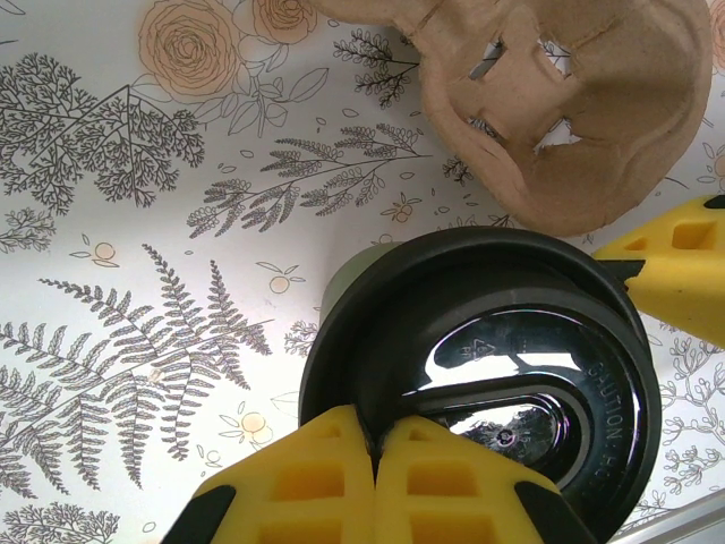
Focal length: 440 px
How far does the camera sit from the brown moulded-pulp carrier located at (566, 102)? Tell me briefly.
Maybe 205 millimeters.

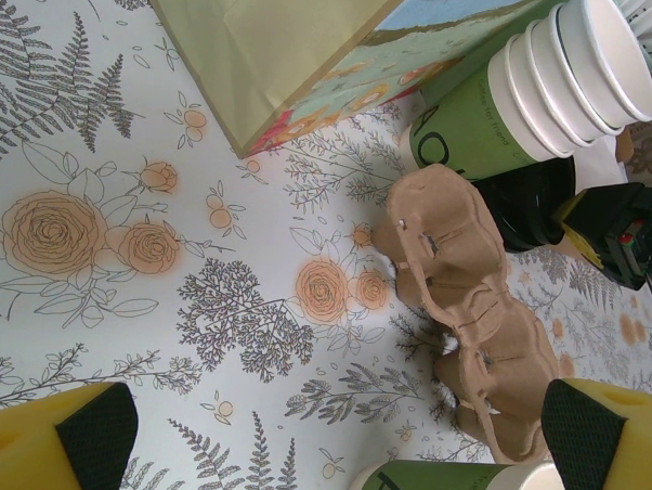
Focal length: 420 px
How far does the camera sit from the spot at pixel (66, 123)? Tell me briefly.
Maybe 206 millimeters.

